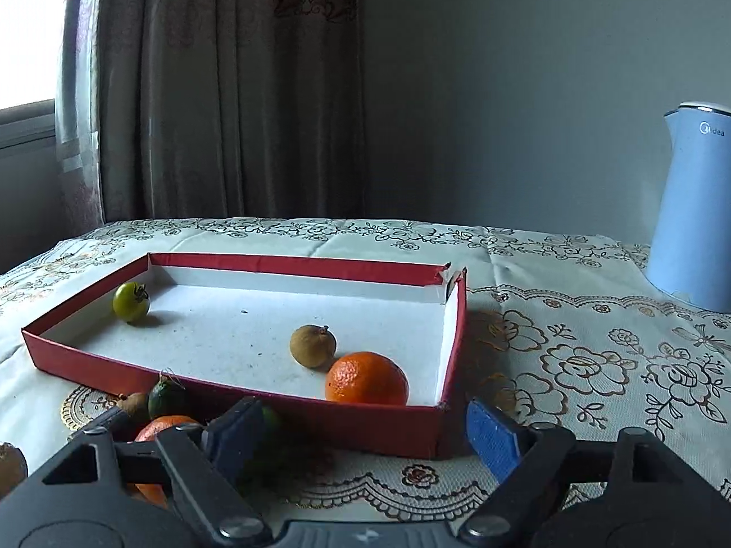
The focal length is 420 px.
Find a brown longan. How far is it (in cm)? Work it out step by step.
Location: (312, 345)
Endpoints: (289, 347), (336, 347)
Span in pixels = 336 - 289 = 47 px
Real span: about 3.1 cm
Depth = focal length * real span / span in pixels = 420 * 3.1 / 47 = 27.7 cm
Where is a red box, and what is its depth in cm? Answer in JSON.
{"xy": [89, 362], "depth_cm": 22.3}
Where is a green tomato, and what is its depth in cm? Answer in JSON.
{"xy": [131, 301], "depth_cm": 31.5}
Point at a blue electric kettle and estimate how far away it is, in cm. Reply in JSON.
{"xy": [718, 210], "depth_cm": 32.3}
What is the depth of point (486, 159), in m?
1.067
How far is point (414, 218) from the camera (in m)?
1.265
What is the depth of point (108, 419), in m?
0.177
